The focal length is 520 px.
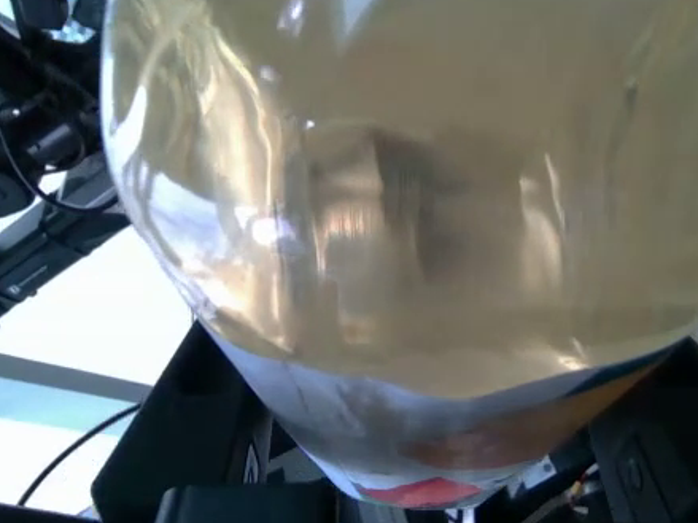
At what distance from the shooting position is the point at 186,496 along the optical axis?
66mm

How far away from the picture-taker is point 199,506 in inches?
2.55

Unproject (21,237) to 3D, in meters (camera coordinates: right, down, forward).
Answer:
(-0.293, -0.021, 0.476)

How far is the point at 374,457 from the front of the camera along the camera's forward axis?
3.25 inches

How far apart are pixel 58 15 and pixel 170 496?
413 mm

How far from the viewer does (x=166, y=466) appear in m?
0.072

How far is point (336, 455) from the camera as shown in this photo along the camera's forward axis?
0.287 ft

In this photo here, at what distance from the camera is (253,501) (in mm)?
64

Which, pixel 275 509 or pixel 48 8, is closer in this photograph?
pixel 275 509

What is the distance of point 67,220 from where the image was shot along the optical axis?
0.466 meters

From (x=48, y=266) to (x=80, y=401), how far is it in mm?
980

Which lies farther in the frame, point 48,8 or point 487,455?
point 48,8

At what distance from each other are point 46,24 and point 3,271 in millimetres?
228

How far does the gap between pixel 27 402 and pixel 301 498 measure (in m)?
1.503

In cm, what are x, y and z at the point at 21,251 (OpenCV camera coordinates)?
(-29.2, -0.9, 47.6)

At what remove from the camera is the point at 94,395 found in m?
1.327

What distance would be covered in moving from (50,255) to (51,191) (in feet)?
0.212

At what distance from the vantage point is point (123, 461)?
0.240 feet

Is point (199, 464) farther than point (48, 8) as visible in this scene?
No

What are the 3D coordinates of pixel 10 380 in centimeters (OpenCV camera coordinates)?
(-78.1, 27.6, 123.0)

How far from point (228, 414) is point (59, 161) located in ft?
1.411
